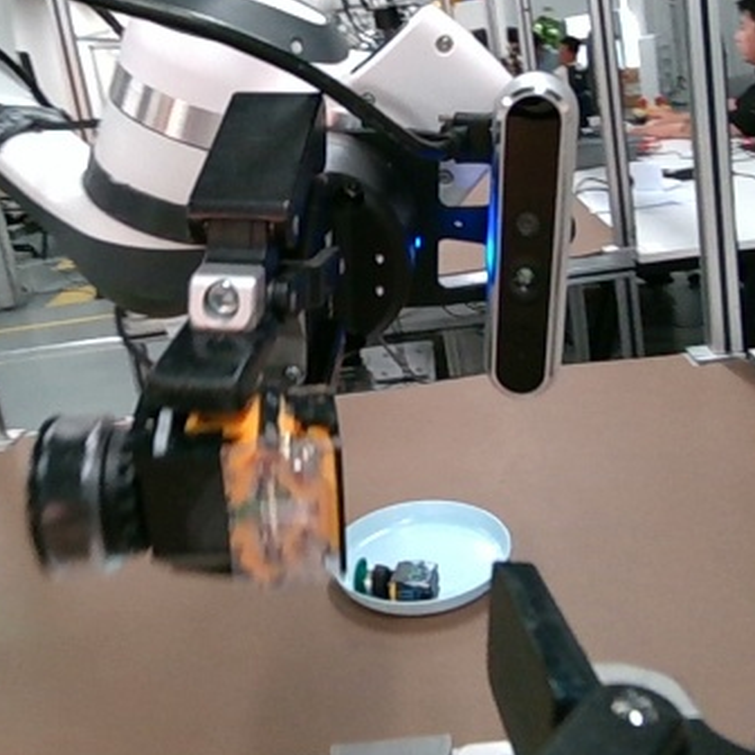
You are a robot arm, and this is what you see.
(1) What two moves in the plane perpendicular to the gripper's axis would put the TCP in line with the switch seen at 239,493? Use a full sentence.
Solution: The sideways and vertical offset from the gripper's axis to the switch seen at 239,493 is 0.7 cm to the left and 2.1 cm down.
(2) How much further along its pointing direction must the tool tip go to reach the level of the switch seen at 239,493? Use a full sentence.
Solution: The switch seen at 239,493 lies ahead of the gripper tips, along the gripper axis, by 9.7 cm.
